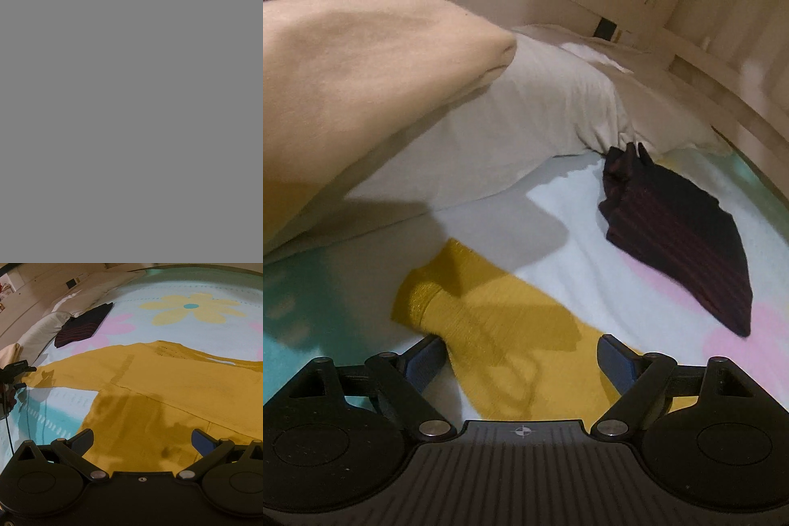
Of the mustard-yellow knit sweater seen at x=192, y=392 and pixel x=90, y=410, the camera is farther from pixel x=90, y=410.
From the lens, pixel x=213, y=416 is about 18.6 centimetres away.
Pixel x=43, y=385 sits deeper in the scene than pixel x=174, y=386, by 15.1 centimetres.
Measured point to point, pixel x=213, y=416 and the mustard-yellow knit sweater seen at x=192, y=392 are 5.1 centimetres apart.
